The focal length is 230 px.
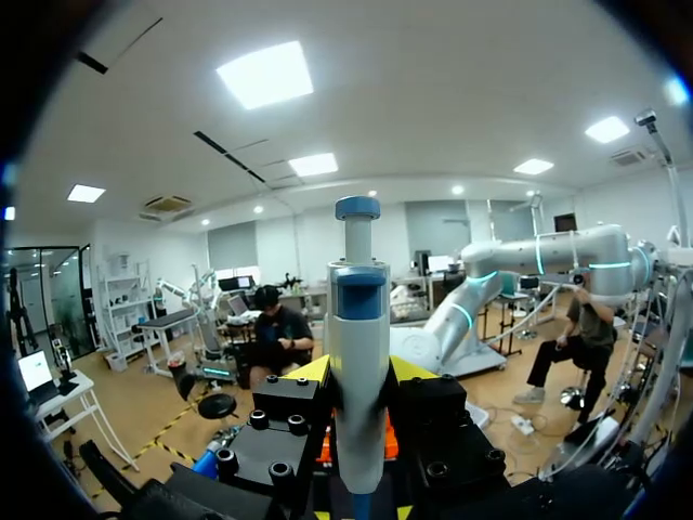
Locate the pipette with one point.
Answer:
(357, 359)

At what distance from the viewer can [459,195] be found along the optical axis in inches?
196.59

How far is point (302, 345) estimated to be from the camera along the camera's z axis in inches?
71.92

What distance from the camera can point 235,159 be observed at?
2243mm

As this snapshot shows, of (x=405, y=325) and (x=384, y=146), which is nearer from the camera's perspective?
(x=405, y=325)

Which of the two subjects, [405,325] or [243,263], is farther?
[243,263]

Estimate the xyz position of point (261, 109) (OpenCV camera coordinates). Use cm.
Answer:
(-82.2, -138.1, 148.1)

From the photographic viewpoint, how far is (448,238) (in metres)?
5.439

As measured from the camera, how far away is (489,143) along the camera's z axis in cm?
235.5

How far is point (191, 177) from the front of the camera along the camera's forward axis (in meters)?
2.264

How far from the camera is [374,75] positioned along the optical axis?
1273 mm

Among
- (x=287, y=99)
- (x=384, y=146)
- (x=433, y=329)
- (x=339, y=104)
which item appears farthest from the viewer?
(x=384, y=146)

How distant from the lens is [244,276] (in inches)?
206.85

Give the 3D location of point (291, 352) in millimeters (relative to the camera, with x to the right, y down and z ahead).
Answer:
(-516, 638, 1676)

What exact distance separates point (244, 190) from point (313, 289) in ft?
7.439

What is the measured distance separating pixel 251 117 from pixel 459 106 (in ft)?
6.401

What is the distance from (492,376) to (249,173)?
3.842 metres

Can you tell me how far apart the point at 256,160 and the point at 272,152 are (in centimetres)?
28.0
